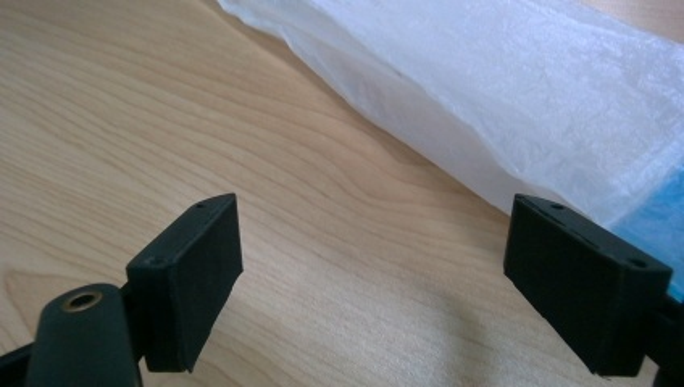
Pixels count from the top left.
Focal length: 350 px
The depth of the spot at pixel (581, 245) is 7.1 centimeters.
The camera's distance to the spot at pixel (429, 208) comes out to 14.6 centimeters.
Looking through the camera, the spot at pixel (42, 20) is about 25.3 centimeters away.
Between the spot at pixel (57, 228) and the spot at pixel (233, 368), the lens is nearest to the spot at pixel (233, 368).
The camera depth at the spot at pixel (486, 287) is 12.4 centimeters.
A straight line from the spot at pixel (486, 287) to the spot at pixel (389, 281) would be 3.4 centimeters long.
